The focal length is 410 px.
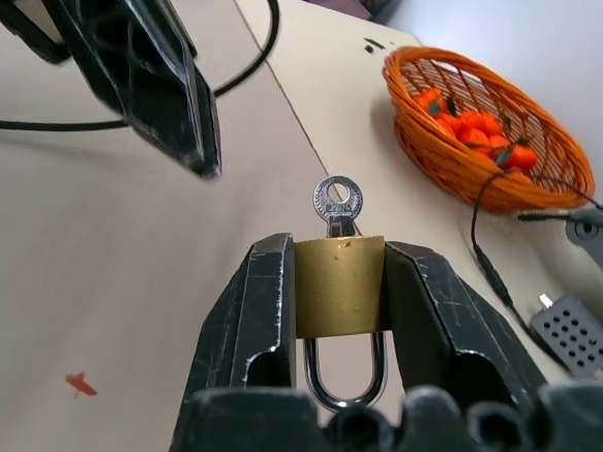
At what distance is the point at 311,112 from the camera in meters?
0.44

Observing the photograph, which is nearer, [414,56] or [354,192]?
[354,192]

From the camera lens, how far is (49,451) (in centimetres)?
17.4

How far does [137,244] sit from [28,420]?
0.358 feet

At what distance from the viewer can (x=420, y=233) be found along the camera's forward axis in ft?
1.25

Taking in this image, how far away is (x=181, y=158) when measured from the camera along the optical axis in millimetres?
106

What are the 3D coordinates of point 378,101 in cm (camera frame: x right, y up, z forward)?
(9.8, 15.8, 52.0)

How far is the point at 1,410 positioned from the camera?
0.18 metres

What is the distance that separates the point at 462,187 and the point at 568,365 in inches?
7.54

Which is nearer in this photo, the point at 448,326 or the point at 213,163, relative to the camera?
the point at 448,326

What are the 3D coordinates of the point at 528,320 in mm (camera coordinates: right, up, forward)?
(209, -87, 368)

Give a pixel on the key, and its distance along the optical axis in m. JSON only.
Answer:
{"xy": [339, 205], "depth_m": 0.119}

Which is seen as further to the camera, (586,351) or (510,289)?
(510,289)

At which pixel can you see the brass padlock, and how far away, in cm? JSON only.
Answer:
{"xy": [339, 288], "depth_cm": 9.4}

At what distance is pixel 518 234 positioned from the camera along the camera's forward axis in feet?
1.49

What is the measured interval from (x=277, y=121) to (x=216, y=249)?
0.577 ft

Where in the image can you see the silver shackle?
(343,374)

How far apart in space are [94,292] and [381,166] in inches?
11.78

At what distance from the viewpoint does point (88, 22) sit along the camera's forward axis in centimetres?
9.9

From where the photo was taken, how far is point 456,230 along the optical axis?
0.41 metres
